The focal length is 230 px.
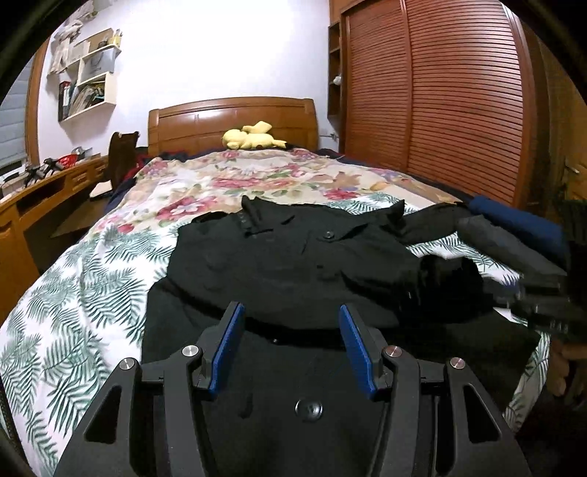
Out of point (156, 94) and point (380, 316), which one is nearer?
point (380, 316)

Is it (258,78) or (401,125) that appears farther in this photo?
(258,78)

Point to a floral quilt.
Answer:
[257,176]

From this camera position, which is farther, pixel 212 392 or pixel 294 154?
pixel 294 154

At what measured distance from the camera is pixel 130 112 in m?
1.302

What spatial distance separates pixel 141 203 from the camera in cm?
70.1

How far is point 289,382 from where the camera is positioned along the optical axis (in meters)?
0.176

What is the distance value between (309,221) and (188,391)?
444mm

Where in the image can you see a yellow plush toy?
(253, 136)

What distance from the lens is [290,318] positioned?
255 millimetres

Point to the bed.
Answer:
[73,312]

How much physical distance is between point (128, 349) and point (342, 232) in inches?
15.77

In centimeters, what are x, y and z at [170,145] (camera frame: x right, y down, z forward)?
(-94.4, -80.0, 151.3)

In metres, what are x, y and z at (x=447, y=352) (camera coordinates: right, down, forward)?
(0.165, 0.111, 0.181)

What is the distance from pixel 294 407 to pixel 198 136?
183.9 cm

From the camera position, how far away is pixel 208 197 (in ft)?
2.296

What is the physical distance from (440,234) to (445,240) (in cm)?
2.1

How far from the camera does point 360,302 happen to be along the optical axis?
11.12 inches

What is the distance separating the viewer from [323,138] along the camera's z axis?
6.319 feet

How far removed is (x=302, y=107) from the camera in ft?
5.620

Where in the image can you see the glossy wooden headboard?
(220,117)
